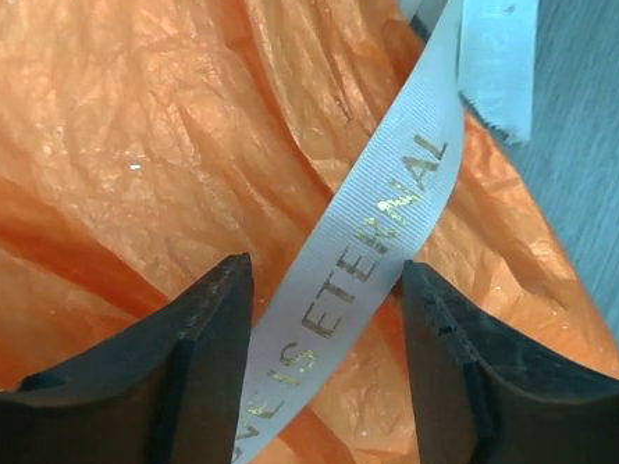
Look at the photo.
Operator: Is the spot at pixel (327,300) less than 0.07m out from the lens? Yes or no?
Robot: no
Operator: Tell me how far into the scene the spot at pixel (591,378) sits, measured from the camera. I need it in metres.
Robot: 0.07m
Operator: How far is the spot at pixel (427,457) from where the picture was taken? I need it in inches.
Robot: 4in
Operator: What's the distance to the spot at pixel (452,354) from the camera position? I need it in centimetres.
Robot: 9cm
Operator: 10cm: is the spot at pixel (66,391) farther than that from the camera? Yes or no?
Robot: no
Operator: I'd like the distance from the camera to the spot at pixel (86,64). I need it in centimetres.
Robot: 17cm
